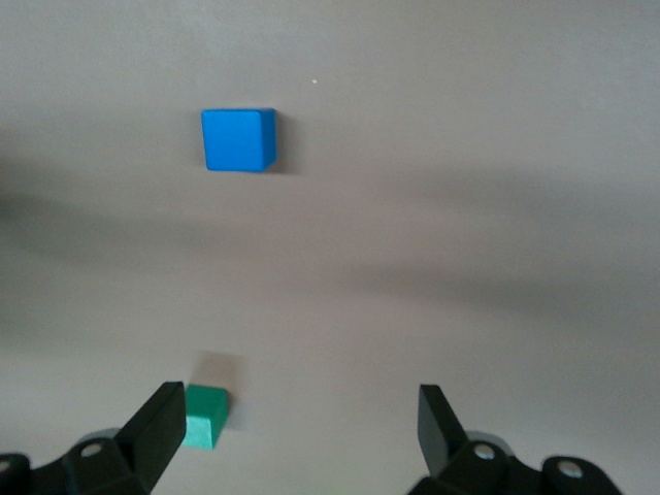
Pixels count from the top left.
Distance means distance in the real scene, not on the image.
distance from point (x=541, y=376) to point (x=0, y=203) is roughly 608 mm
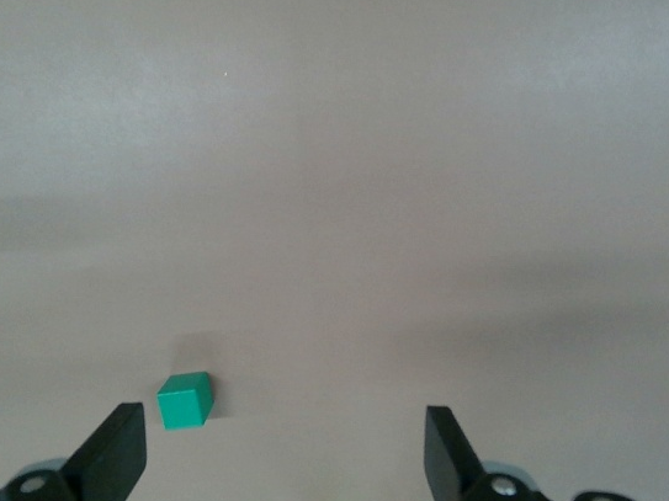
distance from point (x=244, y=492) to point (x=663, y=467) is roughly 552 mm
